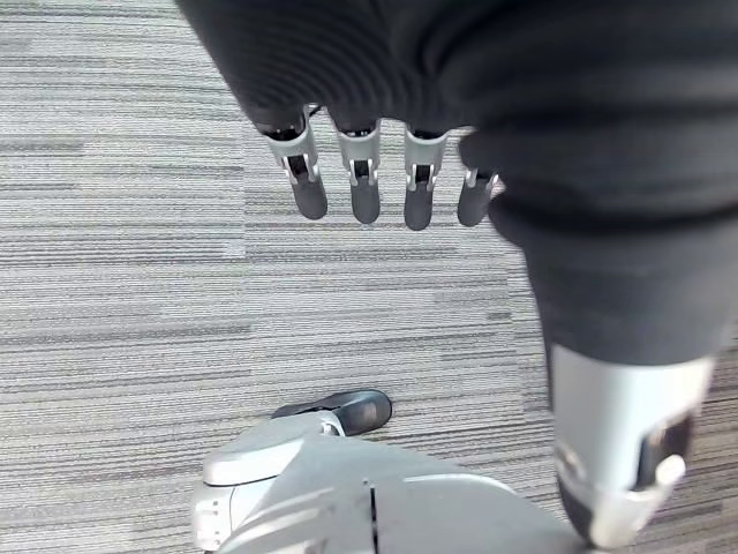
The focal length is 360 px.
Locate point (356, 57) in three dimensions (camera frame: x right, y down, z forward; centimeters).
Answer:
(-0.4, -4.3, 6.5)

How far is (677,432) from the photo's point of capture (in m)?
0.08

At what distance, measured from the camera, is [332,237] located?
646 millimetres

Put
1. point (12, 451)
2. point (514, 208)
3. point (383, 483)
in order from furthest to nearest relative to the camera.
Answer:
1. point (12, 451)
2. point (383, 483)
3. point (514, 208)

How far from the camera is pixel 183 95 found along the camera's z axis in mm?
650

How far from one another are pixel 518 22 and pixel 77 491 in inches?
29.41

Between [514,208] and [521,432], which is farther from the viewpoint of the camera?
[521,432]

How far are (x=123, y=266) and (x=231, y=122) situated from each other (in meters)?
0.31

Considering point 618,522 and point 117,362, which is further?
point 117,362

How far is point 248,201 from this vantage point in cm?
63.5

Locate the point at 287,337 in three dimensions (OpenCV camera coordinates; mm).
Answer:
(-150, 67, 606)

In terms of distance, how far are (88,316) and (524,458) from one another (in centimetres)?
75.9

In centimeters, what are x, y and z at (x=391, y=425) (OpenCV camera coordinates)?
(2.4, 21.5, 60.8)

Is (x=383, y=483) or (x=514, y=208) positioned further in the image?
(x=383, y=483)

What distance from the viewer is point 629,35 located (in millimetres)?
39

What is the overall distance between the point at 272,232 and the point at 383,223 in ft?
0.65

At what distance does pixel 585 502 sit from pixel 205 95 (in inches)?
31.23

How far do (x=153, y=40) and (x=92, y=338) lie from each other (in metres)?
0.54

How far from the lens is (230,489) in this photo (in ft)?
0.88

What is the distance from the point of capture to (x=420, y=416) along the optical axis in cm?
61.8

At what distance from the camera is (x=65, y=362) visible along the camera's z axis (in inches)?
21.90

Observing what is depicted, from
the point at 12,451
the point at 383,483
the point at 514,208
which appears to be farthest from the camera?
the point at 12,451

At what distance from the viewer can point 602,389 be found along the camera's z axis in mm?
62
